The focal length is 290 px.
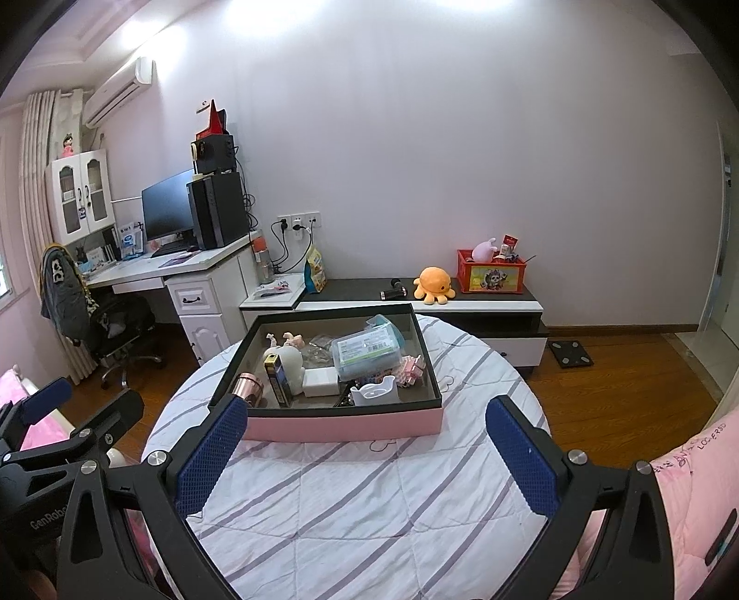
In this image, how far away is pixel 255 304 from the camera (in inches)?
52.35

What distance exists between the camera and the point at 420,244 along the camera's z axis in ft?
4.890

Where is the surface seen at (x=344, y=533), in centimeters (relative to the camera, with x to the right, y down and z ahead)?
(-2.3, 21.7, 20.0)

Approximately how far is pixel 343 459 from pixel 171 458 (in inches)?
10.29

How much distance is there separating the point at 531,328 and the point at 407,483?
1213mm

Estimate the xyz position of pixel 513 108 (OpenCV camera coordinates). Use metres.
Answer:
(0.750, -1.011, 1.103)

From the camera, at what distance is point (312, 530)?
7.94 inches

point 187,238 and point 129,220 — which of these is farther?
point 129,220

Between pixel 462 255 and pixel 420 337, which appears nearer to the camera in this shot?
pixel 420 337

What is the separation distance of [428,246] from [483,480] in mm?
1352

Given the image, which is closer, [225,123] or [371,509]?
[371,509]

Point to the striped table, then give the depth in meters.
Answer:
(369, 509), 0.225 meters

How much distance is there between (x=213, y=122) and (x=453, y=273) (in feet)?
4.978

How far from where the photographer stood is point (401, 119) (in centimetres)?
122.4

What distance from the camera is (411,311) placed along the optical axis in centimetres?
48.8

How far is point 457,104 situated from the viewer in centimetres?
114.8

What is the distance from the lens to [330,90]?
1180 mm

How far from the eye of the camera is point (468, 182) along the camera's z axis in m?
1.322
